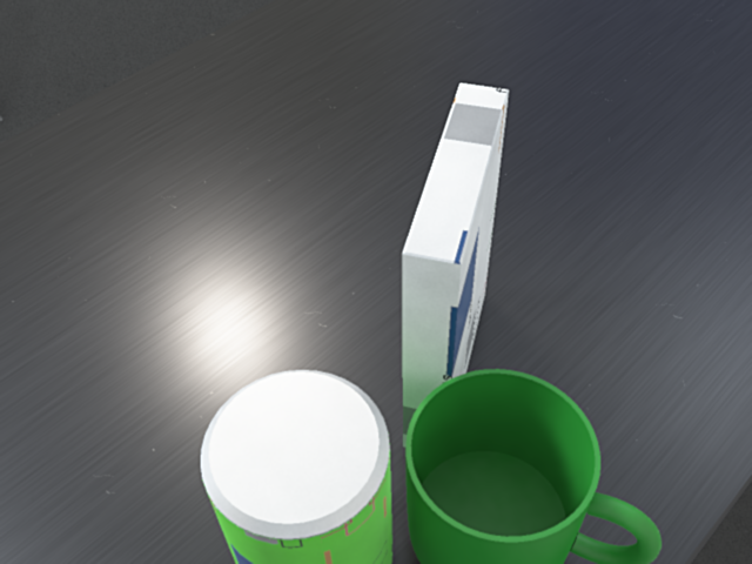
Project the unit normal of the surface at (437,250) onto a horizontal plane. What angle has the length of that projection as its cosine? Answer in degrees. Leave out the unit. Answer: 89
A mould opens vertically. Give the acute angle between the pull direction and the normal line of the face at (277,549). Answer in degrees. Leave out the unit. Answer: 90
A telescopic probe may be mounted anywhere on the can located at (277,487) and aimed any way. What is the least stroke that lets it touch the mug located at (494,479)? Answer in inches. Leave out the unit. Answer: 0.3
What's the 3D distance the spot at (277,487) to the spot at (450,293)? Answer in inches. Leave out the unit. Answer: 4.0
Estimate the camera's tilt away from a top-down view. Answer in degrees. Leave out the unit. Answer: 41
